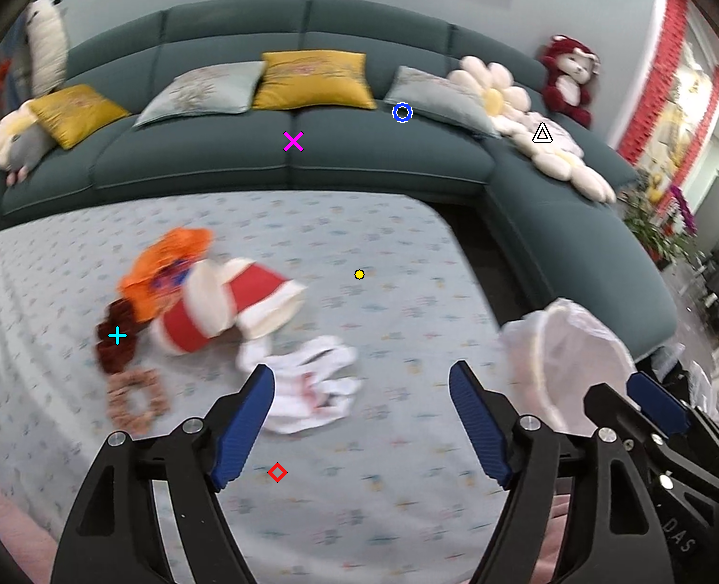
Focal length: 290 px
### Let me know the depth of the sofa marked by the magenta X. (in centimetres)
~76.0cm

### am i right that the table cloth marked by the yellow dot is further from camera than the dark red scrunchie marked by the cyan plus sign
yep

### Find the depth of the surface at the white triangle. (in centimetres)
~110.8cm

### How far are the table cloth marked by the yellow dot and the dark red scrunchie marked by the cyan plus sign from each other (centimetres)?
~30.6cm

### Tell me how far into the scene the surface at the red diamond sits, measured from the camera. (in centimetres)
~21.5cm

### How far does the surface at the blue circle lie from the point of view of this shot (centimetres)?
~91.0cm

